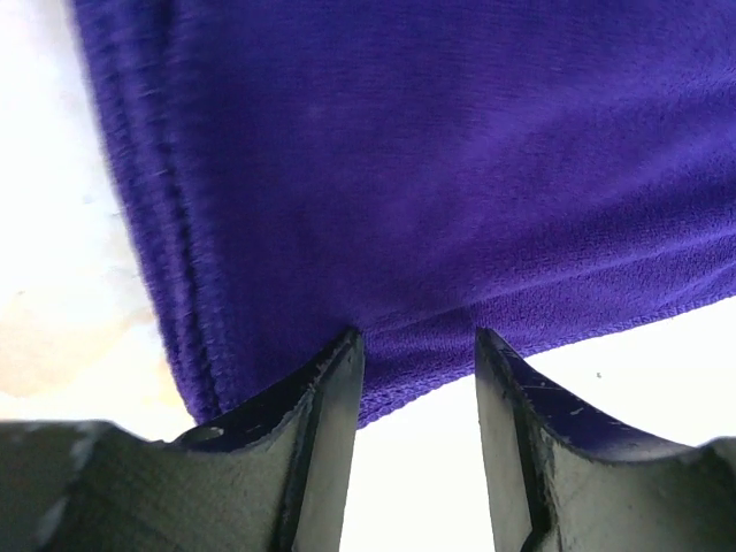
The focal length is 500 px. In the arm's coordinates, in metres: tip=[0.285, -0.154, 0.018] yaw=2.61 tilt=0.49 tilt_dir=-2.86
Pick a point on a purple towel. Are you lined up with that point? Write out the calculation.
Purple towel: at (415, 169)
Going straight down, the gripper lands at: (407, 326)
Error right in the image ≈ 0.001 m
Error up in the image ≈ 0.052 m
Image right, in the arm's axes = (cos(yaw), sin(yaw)) = (cos(2.61), sin(2.61)) = (-0.862, 0.507)
Image up, in the arm's axes = (-sin(yaw), cos(yaw)) = (-0.507, -0.862)
Move = error right × image right + error up × image up = 0.001 × (-0.862, 0.507) + 0.052 × (-0.507, -0.862) = (-0.027, -0.044) m
New position = tip + move = (0.285, -0.154) + (-0.027, -0.044) = (0.258, -0.198) m
Distance to move = √((-0.027)² + (-0.044)²) = 0.052 m
Lined up (within 0.02 m)? 0.052 ≥ 0.02, so no
